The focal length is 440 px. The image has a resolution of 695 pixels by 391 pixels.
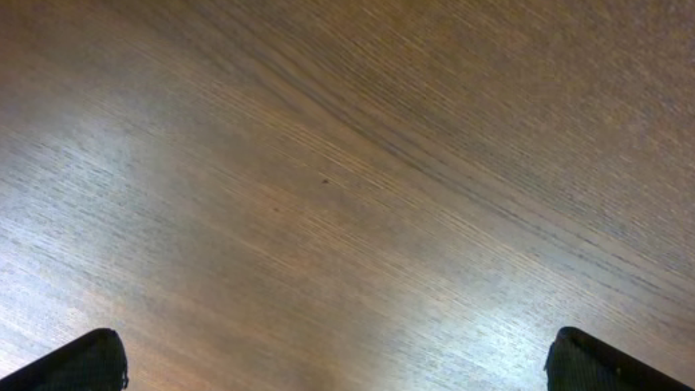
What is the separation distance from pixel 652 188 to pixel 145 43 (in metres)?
0.30

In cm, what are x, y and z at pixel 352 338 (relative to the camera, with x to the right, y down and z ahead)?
(0.4, 10.7, 32.6)

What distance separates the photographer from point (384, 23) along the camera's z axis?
22.9 centimetres

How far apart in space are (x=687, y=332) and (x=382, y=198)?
0.749ft

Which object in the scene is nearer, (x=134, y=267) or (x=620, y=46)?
(x=620, y=46)

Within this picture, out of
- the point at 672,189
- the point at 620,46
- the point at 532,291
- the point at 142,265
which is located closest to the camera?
the point at 620,46

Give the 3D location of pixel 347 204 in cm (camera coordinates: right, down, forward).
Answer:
(0.0, 0.6, 27.7)

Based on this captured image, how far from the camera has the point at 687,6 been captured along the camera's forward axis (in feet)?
0.70

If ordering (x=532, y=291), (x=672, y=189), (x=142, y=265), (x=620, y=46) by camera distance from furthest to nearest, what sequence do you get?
(x=142, y=265)
(x=532, y=291)
(x=672, y=189)
(x=620, y=46)

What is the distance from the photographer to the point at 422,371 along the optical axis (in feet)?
1.09

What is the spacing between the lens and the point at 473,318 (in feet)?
1.00

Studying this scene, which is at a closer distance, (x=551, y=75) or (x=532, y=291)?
(x=551, y=75)

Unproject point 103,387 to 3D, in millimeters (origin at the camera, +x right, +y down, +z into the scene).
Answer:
(-49, 39, 86)

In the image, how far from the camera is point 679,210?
0.846 feet

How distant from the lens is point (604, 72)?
0.752ft

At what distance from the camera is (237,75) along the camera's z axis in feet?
0.81

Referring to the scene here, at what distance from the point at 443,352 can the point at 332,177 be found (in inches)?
6.30

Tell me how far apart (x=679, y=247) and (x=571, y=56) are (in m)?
0.14

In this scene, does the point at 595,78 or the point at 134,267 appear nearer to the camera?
the point at 595,78

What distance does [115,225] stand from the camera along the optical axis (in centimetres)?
30.2

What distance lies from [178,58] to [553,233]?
0.25m

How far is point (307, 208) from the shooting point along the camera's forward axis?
281 millimetres

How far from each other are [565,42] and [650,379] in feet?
0.66
